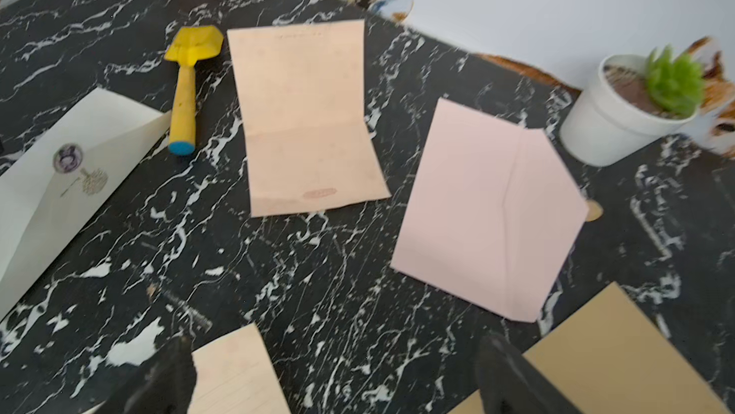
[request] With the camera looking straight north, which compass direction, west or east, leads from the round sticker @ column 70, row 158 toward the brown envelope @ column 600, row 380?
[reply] East
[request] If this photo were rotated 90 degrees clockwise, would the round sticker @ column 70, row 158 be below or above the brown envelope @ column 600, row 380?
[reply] Above
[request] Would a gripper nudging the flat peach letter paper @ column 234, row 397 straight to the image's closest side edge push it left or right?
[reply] Left
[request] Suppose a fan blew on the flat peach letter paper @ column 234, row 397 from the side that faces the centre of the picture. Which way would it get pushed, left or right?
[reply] Left
